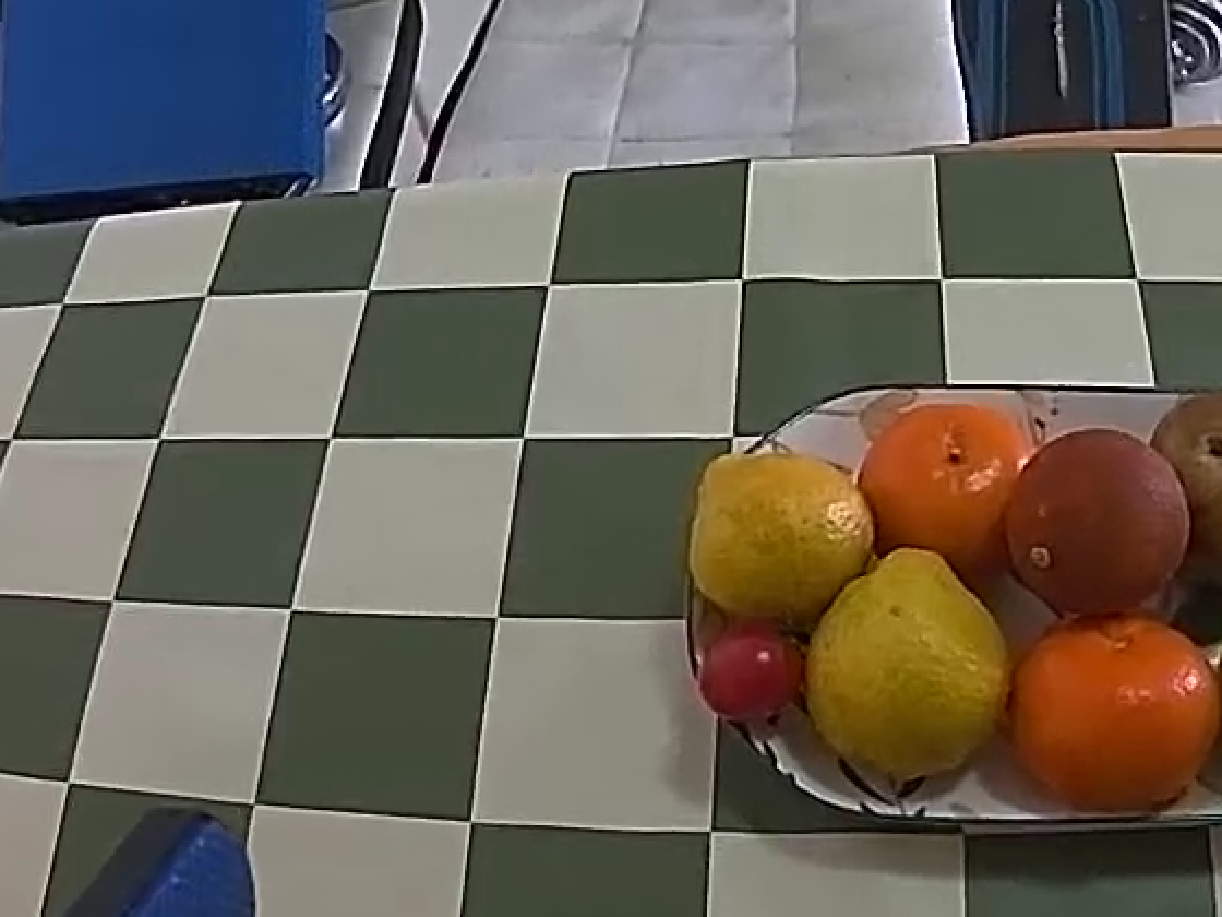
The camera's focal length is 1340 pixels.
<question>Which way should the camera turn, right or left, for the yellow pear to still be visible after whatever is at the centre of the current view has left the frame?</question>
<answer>right</answer>
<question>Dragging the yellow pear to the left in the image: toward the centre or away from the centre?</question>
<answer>toward the centre</answer>
